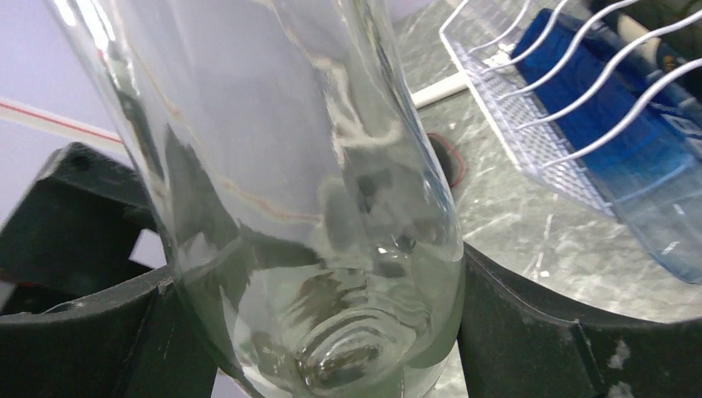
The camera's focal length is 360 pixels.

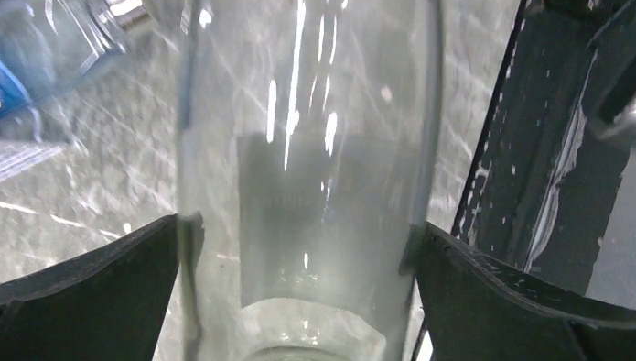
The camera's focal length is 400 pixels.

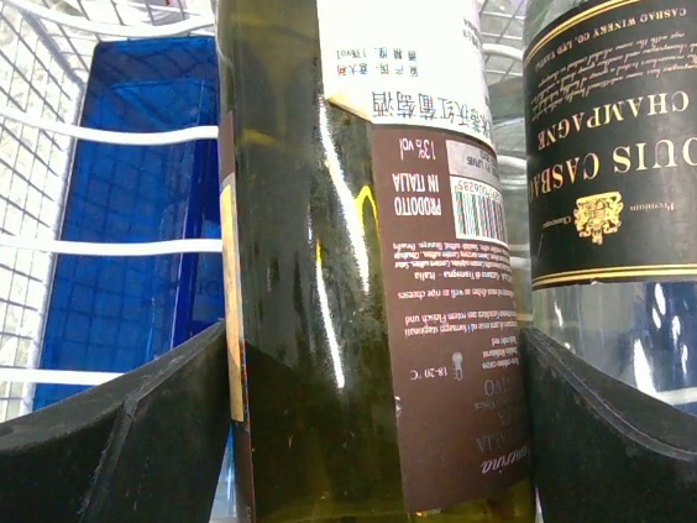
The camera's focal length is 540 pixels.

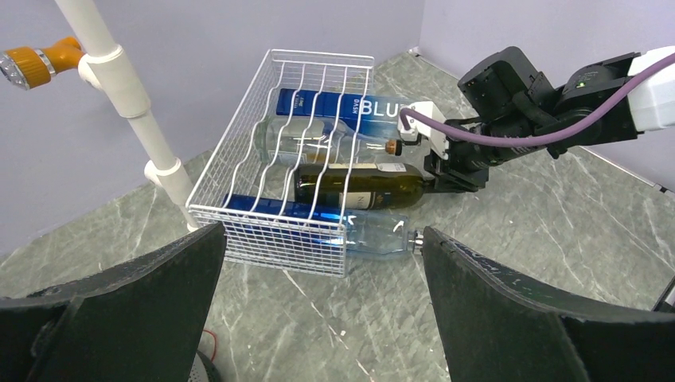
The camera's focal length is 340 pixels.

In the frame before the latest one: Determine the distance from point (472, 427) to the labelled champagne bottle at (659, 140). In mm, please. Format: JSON {"result_mm": 88}
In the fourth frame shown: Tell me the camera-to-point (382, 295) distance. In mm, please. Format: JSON {"result_mm": 501}
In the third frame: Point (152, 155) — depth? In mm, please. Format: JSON {"result_mm": 208}
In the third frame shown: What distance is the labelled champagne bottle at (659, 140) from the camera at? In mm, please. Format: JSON {"result_mm": 130}
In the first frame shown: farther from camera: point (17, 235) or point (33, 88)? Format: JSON {"result": "point (33, 88)"}
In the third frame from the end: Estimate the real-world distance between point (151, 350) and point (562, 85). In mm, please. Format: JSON {"result_mm": 340}
